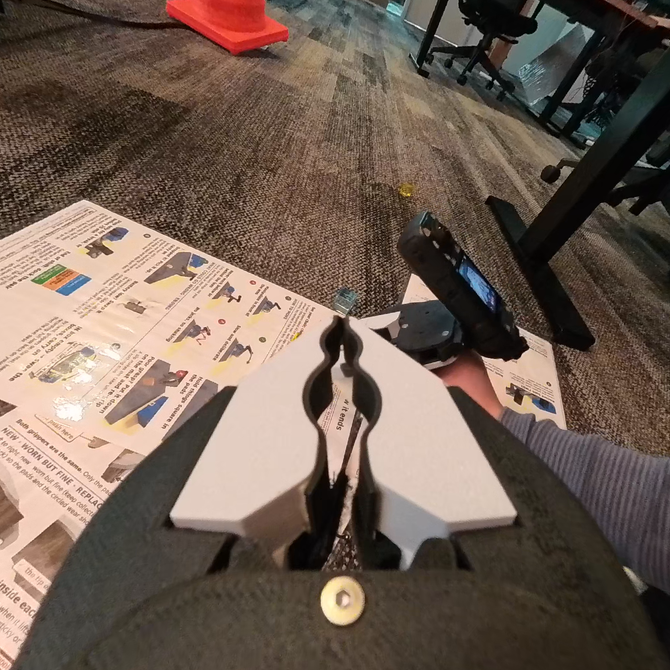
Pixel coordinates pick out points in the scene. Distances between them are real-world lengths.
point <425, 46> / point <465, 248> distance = 239.2 cm
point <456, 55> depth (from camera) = 281.0 cm
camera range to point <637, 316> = 85.5 cm
